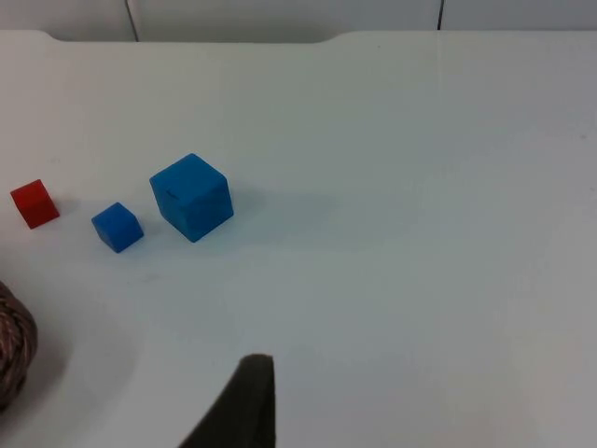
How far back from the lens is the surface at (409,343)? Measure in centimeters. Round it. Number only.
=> 43
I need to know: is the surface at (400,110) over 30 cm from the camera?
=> Yes
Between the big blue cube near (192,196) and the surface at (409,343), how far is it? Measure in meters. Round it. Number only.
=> 0.21
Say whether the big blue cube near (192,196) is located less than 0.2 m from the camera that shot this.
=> No
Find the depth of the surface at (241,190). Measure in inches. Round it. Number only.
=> 22
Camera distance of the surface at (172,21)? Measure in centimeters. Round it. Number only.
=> 75
